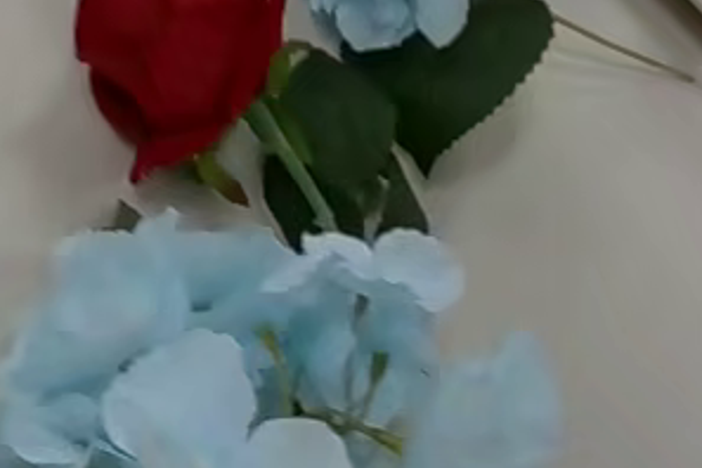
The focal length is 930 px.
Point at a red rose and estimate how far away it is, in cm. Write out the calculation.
Location: (183, 43)
Edges: (76, 55), (277, 55)
Size in pixels = 277 - 76 = 201 px
Real size ~ 6.7 cm
Depth = focal length * real size / size in pixels = 930 * 6.7 / 201 = 31.0 cm
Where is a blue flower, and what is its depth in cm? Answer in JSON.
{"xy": [239, 417], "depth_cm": 20.1}
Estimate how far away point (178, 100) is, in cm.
29.1
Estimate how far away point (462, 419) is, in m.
0.225
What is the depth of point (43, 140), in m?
0.314
